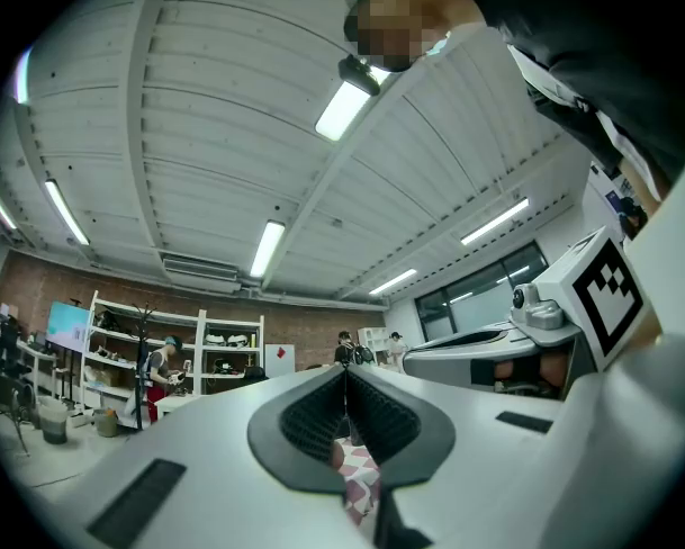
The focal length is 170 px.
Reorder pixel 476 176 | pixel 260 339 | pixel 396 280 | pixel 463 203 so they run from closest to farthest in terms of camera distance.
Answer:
pixel 476 176
pixel 463 203
pixel 260 339
pixel 396 280

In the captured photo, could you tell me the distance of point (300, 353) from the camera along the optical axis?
3571 millimetres

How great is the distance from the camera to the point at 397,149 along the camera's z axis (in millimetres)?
1480

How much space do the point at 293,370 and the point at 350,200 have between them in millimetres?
2906

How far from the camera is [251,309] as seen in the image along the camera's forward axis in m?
3.38

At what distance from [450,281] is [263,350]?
474.1 centimetres

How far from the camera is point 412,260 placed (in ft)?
11.67

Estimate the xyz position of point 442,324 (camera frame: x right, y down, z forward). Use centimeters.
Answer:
(278.8, 138.5, 422.1)

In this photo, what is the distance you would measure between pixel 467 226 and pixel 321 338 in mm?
3981

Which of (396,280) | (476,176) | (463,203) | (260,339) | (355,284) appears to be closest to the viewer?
(476,176)

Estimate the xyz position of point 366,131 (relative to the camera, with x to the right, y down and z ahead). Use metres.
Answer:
(0.187, -1.175, 1.157)

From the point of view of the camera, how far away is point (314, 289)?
14.001 feet

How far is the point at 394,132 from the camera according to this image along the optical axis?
52.12 inches

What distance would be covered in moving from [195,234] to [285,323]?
2.52 m

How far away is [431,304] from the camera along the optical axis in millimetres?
4609

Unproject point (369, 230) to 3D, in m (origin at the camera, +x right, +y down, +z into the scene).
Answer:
(0.412, -0.685, 2.556)

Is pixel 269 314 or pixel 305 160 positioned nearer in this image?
pixel 305 160

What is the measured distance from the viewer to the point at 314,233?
2492 mm

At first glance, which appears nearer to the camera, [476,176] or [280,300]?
[476,176]

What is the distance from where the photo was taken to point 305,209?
1.81 m

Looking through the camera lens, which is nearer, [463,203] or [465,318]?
[463,203]

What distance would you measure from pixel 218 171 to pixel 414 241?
2999 mm

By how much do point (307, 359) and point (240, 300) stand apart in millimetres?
1976
